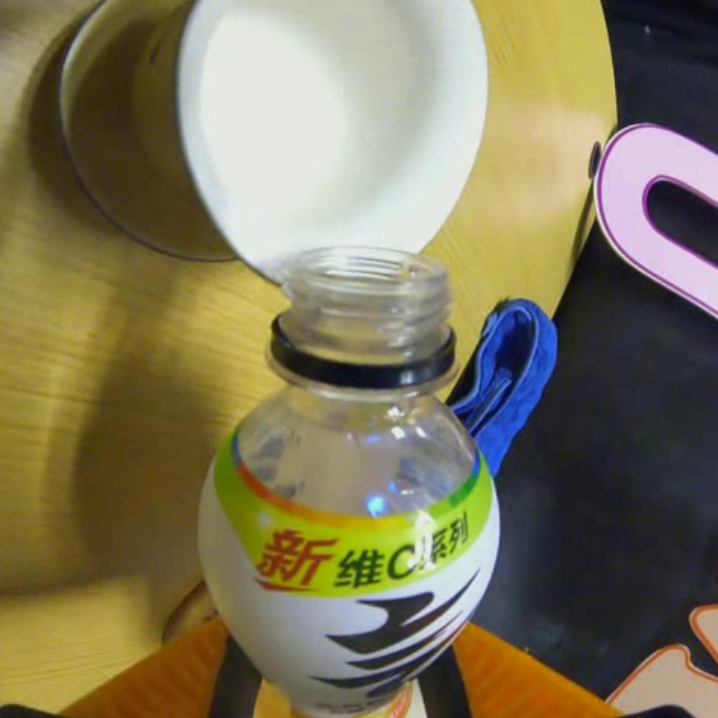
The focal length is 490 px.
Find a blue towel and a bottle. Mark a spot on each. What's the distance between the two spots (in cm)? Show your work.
Blue towel: at (515, 354), depth: about 39.4 cm
Bottle: at (346, 539), depth: about 7.5 cm
Offset in the image plane: about 16.0 cm
Depth offset = 39.4 - 7.5 = 31.9 cm
Total distance = sqrt(offset in the image plane^2 + depth offset^2) = sqrt(16.0^2 + 31.9^2) = 35.7 cm
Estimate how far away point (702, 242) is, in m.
0.507
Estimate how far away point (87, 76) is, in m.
0.072
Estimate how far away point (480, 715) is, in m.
0.081
